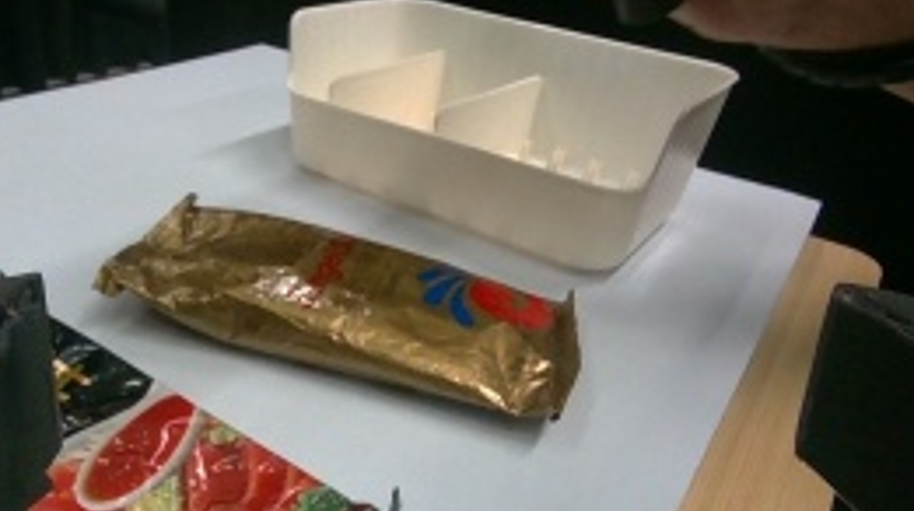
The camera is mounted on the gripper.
Would a person carrying the gold packet at (348,306) over to the tray at (527,194) have to move it toward the right or the left side of the photo?
Answer:
right
To get the tray at (527,194) to the gold packet at (348,306), which way does it have to go in the frame: down or up?
Answer:
down
